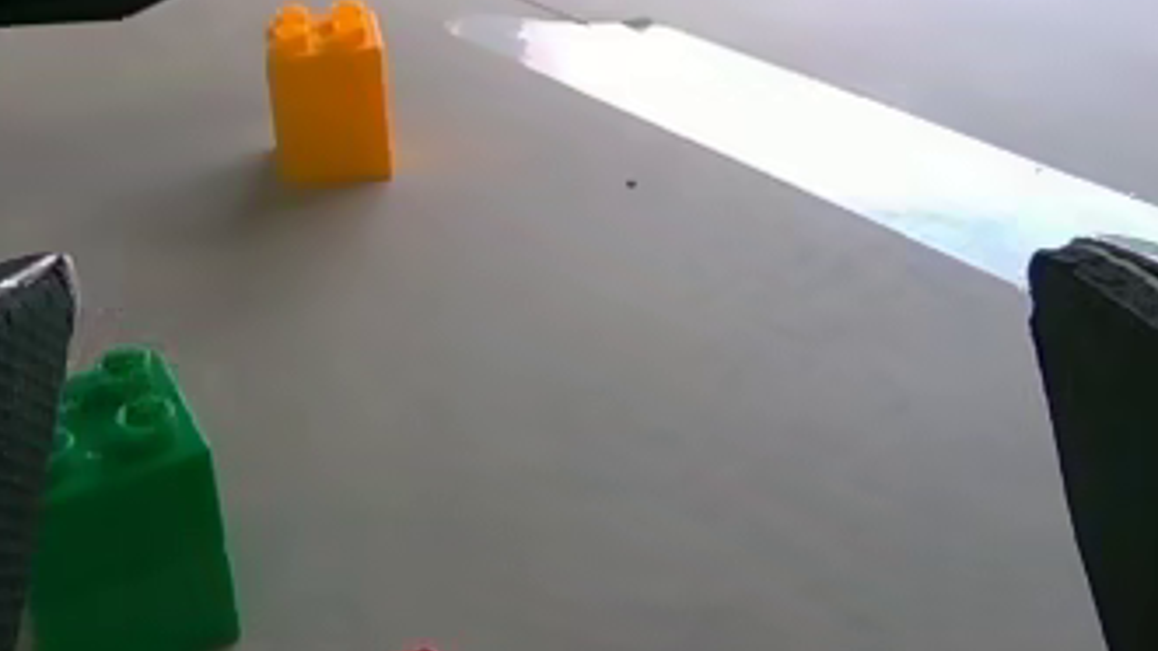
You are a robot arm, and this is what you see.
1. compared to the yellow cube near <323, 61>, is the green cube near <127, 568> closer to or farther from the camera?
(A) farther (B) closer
B
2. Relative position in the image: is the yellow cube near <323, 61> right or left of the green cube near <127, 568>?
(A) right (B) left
A
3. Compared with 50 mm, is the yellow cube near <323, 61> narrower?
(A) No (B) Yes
B
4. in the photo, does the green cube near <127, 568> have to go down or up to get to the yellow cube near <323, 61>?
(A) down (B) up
B
